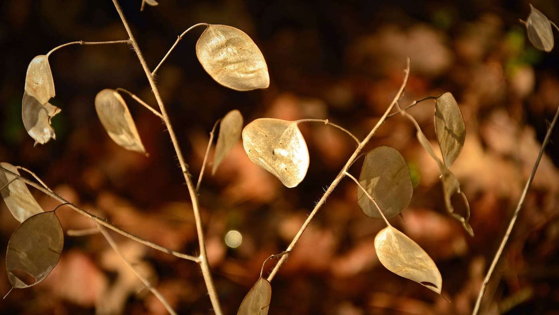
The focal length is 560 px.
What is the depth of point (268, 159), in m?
0.266
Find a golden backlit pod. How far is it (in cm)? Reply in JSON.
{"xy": [34, 249], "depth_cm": 26.2}
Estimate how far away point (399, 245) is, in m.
0.261
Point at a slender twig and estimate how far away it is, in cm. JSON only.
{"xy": [341, 174], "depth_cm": 27.2}
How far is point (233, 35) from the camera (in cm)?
27.3
